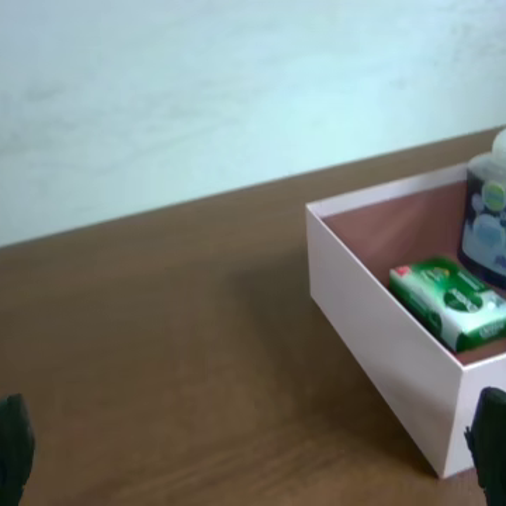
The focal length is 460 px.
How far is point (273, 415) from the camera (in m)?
0.313
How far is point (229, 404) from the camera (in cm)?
32.6
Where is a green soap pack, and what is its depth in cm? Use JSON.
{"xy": [461, 311], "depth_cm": 33.2}
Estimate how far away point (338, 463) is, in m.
0.278
